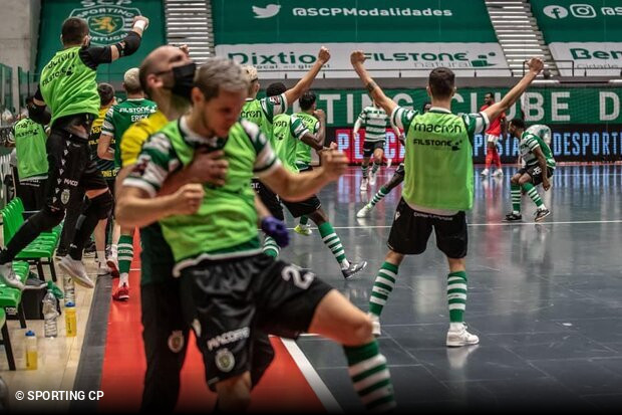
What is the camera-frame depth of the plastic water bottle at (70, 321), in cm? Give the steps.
Opposite edges: (69, 301), (72, 336)
Physical size across the line of sight: about 28.9 cm
Size in pixels = sqrt((72 - 69)^2 + (336 - 301)^2) = 35 px
Focal length: about 1020 px
Depth = focal length * physical size / size in pixels = 1020 * 28.9 / 35 = 842.2 cm
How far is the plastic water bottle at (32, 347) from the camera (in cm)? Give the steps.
Opposite edges: (31, 329), (31, 369)
Physical size across the line of sight: about 28.4 cm
Size in pixels = 369 - 329 = 40 px
Depth = focal length * physical size / size in pixels = 1020 * 28.4 / 40 = 724.2 cm
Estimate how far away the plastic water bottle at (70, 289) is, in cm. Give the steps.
Opposite edges: (67, 274), (68, 307)
Physical size across the line of sight: about 30.9 cm
Size in pixels = sqrt((68 - 67)^2 + (307 - 274)^2) = 33 px
Depth = focal length * physical size / size in pixels = 1020 * 30.9 / 33 = 955.1 cm
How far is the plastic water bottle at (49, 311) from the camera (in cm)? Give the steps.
Opposite edges: (48, 289), (52, 338)
Physical size across the line of sight: about 38.9 cm
Size in pixels = sqrt((52 - 48)^2 + (338 - 289)^2) = 49 px
Depth = focal length * physical size / size in pixels = 1020 * 38.9 / 49 = 809.8 cm
